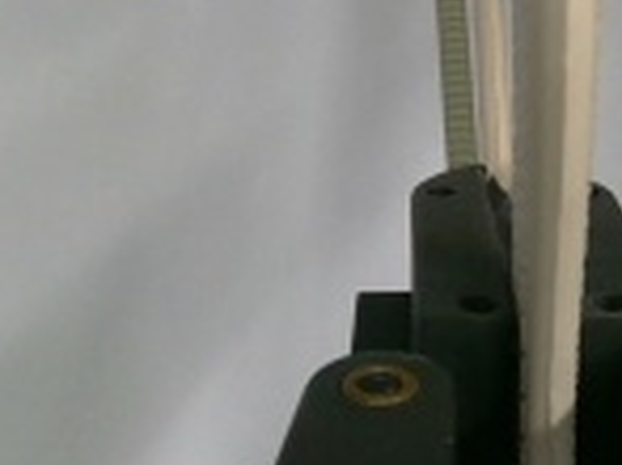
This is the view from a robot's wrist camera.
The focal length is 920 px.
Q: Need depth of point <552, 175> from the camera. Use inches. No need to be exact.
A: 3
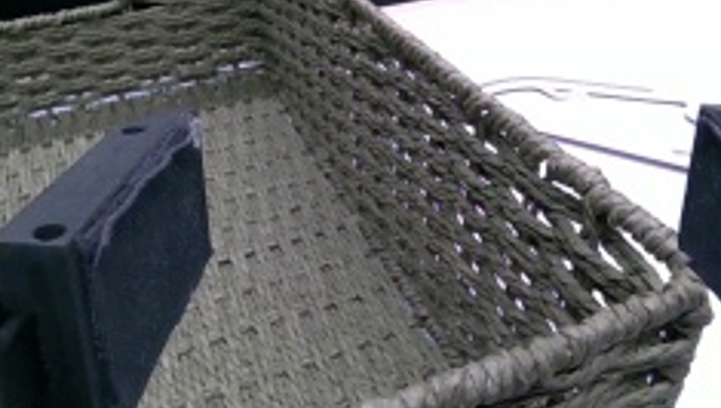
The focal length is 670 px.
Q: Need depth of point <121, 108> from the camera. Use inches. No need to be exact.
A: 17
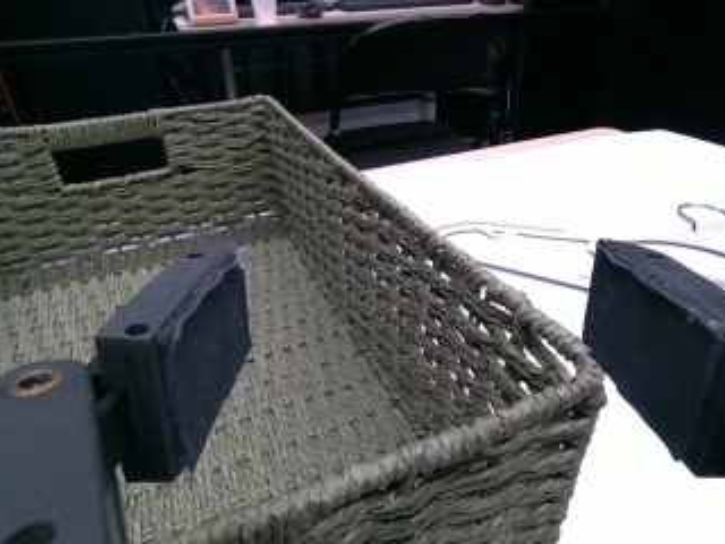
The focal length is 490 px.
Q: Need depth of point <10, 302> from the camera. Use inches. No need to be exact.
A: 15
